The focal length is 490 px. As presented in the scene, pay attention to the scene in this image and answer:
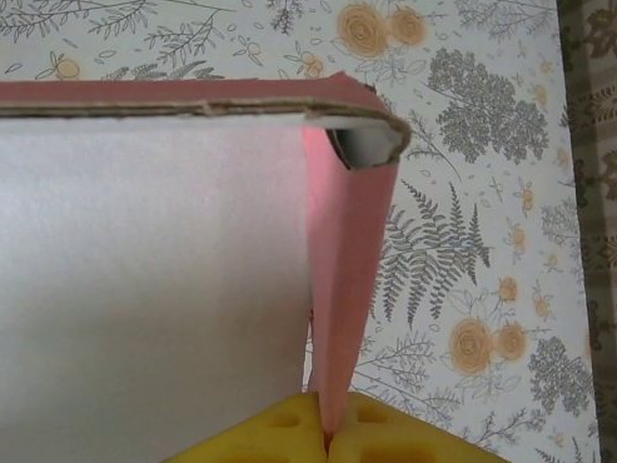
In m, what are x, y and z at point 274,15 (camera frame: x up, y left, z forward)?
(0.139, 0.022, 0.314)

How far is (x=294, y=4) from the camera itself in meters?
0.32

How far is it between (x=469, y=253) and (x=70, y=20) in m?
0.30

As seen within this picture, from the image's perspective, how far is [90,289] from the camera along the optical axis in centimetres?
10.2

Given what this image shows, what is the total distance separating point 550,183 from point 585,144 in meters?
0.11

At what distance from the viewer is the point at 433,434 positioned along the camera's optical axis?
7.2 centimetres

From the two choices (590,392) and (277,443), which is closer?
(277,443)

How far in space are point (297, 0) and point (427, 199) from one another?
16.2cm

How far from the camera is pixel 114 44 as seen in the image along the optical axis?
10.59 inches

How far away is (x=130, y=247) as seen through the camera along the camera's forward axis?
0.10m

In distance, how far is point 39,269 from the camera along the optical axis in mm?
98

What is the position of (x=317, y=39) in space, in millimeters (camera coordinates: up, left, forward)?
(128, -6, 326)

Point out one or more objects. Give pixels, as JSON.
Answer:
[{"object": "white floor panel", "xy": [103, 310]}]

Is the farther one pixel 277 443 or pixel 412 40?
pixel 412 40

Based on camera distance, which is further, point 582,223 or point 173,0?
point 582,223

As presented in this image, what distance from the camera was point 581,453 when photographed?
0.39m

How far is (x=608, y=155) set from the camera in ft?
1.50
